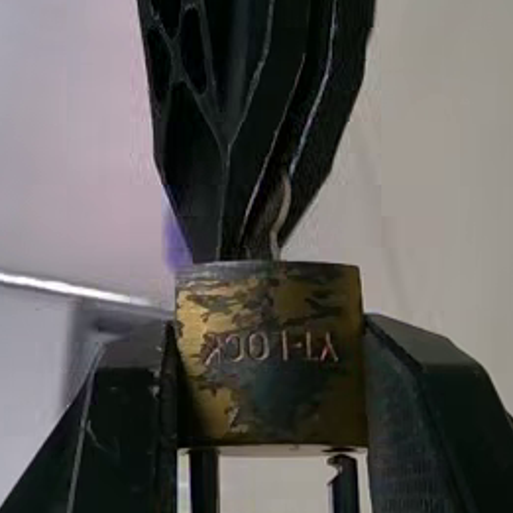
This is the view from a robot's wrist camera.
I'd like to know the width of the padlock at (268, 333).
Options: 0.022 m | 0.041 m
0.022 m
What's the camera depth reading for the padlock at (268, 333)?
Options: 0.032 m | 0.046 m | 0.093 m | 0.065 m
0.093 m
